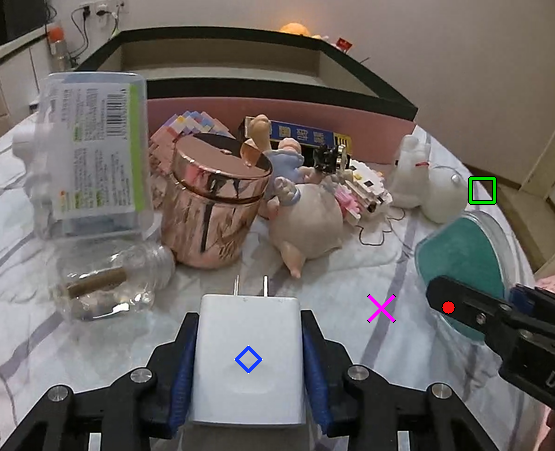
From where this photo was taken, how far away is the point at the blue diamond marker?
Depth: 3.5 inches.

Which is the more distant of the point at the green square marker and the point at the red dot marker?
The point at the green square marker is farther.

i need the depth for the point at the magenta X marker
I'd say 5.6 inches.

